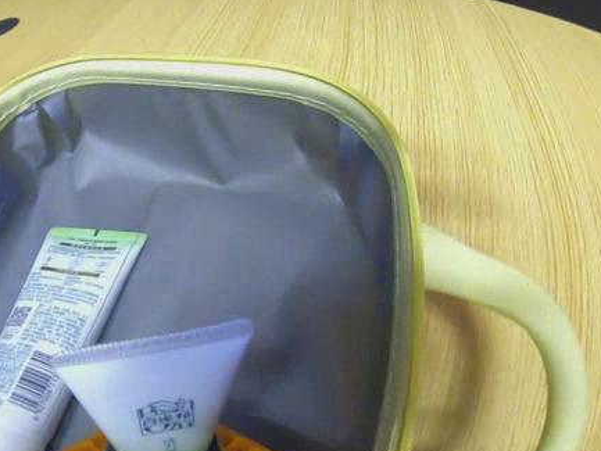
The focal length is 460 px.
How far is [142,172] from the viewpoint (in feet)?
0.76

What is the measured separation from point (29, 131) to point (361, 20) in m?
0.29

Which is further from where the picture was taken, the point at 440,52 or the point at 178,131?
the point at 440,52

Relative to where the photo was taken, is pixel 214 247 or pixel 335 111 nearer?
pixel 335 111

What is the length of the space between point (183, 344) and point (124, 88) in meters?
0.17

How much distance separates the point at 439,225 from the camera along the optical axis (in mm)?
234

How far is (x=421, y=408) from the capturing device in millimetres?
180

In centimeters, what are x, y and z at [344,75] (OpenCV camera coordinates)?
(3.7, -11.8, 30.3)

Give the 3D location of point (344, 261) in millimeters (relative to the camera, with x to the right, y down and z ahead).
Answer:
(21, 18, 207)

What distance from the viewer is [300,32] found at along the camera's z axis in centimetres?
33.3

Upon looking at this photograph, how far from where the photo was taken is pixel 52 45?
338mm

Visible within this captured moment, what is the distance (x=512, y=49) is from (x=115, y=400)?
0.41m

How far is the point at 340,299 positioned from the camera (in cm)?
19.7

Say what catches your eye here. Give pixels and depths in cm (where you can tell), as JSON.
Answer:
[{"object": "handle", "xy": [566, 380]}, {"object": "small suitcase", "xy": [403, 185], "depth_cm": 16.0}]

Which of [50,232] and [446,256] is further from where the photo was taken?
[50,232]

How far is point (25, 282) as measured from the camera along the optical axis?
18.6 centimetres

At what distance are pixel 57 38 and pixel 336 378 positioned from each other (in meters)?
0.40

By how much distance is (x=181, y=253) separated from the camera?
0.682ft
